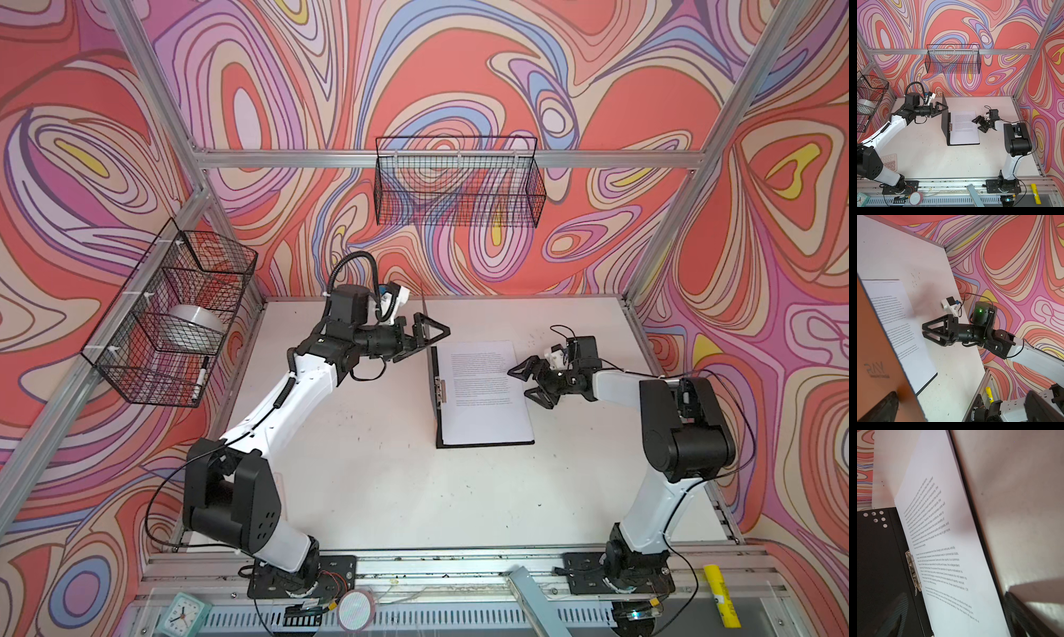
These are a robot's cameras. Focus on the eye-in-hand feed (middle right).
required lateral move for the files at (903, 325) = left
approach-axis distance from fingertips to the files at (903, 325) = 28 centimeters
